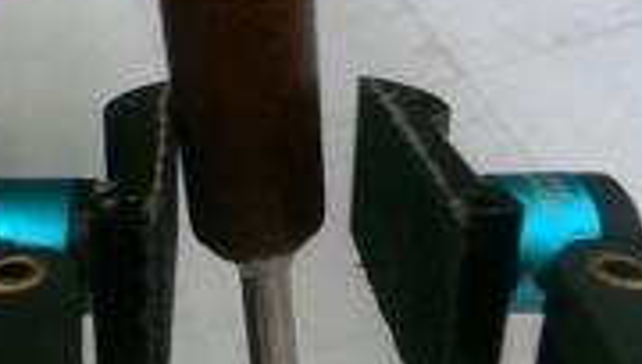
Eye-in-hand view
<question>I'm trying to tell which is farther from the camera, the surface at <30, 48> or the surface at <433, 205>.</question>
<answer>surface at <30, 48></answer>
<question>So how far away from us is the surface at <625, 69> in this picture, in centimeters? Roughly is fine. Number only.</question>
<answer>34</answer>
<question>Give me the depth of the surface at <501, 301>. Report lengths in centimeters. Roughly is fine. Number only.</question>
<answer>8</answer>
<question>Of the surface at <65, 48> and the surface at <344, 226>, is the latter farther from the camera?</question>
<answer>No</answer>
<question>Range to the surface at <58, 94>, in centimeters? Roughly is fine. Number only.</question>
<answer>37</answer>
